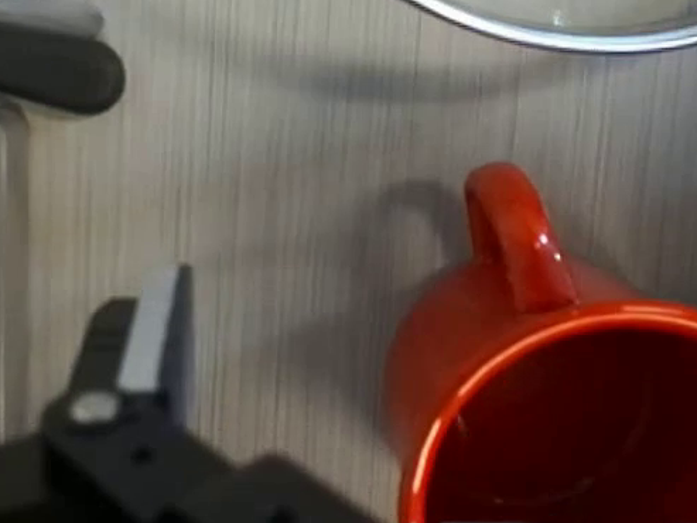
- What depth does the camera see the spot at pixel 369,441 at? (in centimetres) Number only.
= 30.1
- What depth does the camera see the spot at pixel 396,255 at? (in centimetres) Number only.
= 29.1
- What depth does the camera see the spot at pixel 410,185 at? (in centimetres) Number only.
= 28.8
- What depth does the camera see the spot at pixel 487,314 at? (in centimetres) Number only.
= 23.6
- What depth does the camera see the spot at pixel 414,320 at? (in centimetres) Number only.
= 28.2
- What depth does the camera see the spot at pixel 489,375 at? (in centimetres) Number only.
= 21.3
